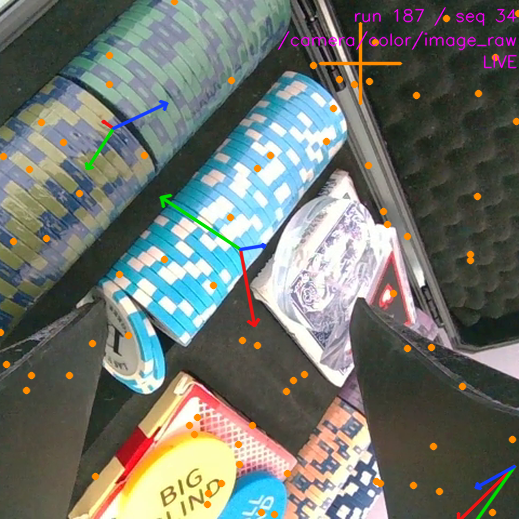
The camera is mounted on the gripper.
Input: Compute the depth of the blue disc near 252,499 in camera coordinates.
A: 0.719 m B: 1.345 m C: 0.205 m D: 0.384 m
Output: C
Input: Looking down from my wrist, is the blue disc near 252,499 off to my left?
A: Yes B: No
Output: B
